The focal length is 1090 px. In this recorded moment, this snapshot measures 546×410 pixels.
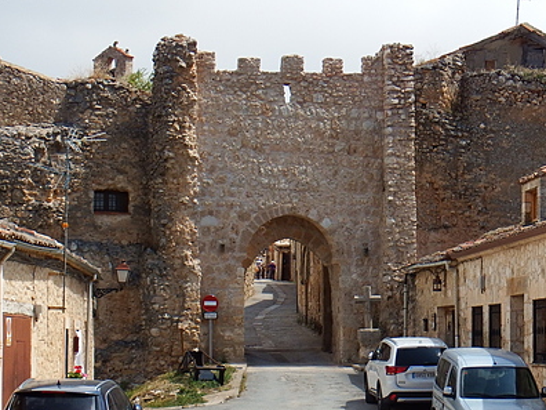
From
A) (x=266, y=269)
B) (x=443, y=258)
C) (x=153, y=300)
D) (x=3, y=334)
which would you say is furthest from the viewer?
(x=266, y=269)

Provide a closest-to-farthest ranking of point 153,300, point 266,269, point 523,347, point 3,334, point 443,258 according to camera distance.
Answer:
1. point 3,334
2. point 523,347
3. point 443,258
4. point 153,300
5. point 266,269

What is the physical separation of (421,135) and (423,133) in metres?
0.15

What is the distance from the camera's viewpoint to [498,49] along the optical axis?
44.8m

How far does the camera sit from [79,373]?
77.3 feet

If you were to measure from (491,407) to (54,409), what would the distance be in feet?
25.6

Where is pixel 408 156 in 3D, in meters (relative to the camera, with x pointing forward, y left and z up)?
(36.29, -4.49, 1.59)

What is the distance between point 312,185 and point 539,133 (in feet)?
31.0

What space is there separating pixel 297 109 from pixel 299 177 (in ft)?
7.42

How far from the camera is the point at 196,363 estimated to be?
1270 inches

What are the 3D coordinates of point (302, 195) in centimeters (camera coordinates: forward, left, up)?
(3637, -98, 32)

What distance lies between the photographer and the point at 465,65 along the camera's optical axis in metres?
42.7

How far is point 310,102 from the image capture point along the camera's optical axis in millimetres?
36780

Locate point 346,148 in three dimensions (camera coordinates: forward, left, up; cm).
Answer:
(3672, -247, 188)

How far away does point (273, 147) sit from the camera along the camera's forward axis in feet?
120

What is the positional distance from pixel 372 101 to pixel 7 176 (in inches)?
481

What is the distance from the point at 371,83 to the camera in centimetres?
3705

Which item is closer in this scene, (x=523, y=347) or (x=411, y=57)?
(x=523, y=347)

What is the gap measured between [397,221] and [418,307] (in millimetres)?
3867

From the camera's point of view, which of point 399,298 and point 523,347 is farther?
point 399,298

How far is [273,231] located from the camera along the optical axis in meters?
37.9

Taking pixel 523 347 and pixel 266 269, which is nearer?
pixel 523 347

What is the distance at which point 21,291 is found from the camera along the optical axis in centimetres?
1915
